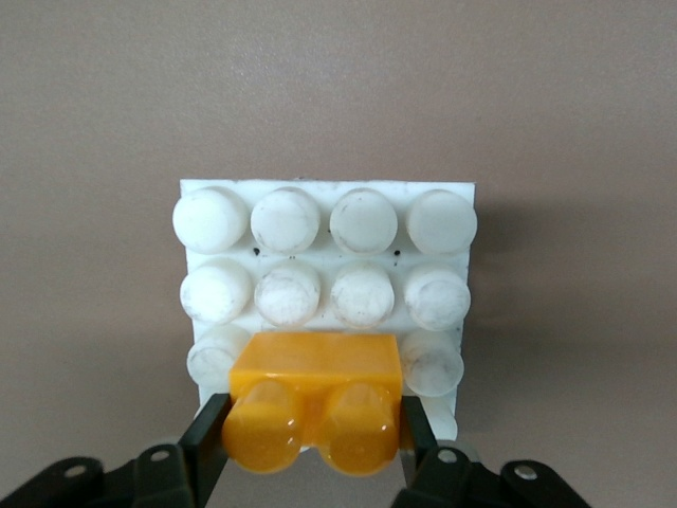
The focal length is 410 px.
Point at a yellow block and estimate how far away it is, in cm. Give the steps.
Location: (323, 391)
Edge pixels: (233, 401), (398, 405)
Span in the image = √((398 − 233)² + (405 − 401)²) = 165 px
Real span ≈ 5.8 cm
Depth = focal length × real span / span in the image = 410 × 5.8 / 165 = 14.4 cm
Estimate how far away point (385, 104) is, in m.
0.17
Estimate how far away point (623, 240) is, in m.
0.19
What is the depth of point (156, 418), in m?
0.22
